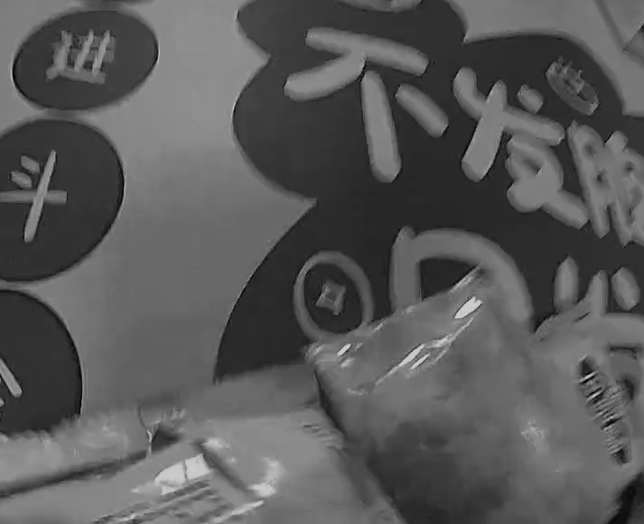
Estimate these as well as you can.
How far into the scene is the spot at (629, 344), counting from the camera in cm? 20.8
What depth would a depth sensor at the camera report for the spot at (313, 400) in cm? 14.5
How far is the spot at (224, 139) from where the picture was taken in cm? 18.8
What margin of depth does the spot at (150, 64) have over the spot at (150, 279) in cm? 4.1
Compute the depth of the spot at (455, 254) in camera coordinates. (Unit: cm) 19.5
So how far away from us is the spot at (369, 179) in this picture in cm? 19.8
